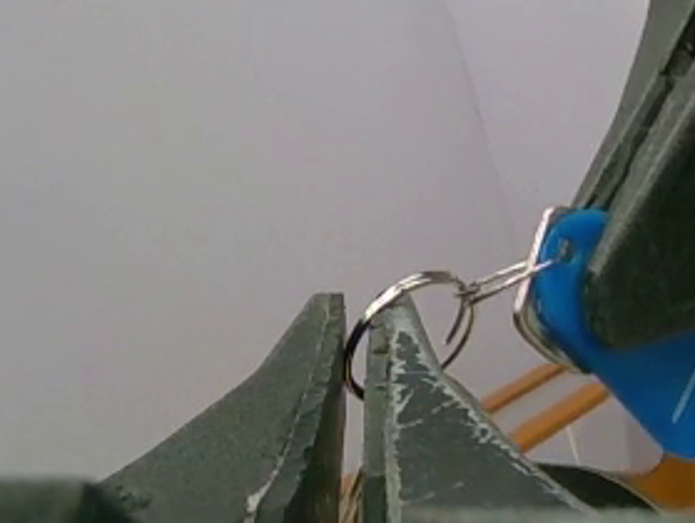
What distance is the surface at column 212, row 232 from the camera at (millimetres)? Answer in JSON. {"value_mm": 762}
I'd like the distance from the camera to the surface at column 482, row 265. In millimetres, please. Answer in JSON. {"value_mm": 947}
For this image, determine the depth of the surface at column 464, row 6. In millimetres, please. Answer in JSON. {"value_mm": 956}
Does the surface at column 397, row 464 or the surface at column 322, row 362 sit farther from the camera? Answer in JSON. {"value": "surface at column 322, row 362"}
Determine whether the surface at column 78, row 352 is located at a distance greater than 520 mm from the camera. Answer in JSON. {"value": true}
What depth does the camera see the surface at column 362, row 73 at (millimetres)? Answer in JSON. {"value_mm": 879}
